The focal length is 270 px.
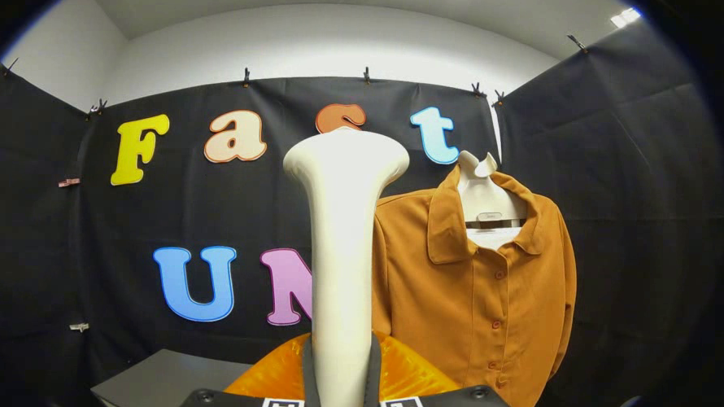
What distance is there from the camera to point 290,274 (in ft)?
2.70

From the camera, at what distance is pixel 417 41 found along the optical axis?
1.21 meters

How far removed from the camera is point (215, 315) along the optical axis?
72.8 centimetres

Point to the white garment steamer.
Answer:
[344,239]

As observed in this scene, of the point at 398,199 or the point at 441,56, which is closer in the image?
the point at 398,199

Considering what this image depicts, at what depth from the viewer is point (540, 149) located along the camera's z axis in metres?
0.91

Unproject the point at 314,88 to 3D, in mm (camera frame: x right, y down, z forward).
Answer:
(-186, -547, 992)

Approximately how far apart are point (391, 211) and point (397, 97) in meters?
0.88

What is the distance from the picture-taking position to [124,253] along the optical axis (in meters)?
0.67

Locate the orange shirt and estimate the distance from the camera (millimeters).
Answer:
(476,296), 355 millimeters

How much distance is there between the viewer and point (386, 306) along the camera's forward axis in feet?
1.16

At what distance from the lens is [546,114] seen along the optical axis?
844mm

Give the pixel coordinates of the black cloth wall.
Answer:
(631,158)

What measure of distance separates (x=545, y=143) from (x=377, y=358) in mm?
1139

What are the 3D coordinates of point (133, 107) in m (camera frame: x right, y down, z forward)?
(-0.984, -0.510, 0.763)

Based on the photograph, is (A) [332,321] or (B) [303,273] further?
(B) [303,273]

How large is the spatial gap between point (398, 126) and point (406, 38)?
28.62 inches

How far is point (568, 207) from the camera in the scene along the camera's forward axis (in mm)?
739

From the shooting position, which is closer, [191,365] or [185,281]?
[191,365]

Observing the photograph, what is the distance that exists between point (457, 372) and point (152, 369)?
2.006 ft
